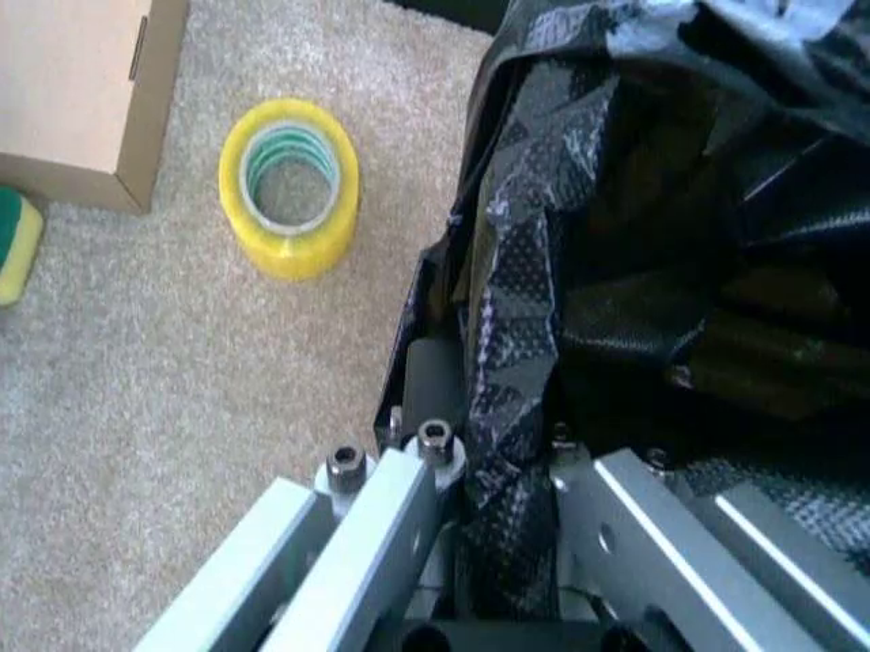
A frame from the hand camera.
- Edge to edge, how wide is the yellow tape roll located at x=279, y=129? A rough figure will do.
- 0.12 m
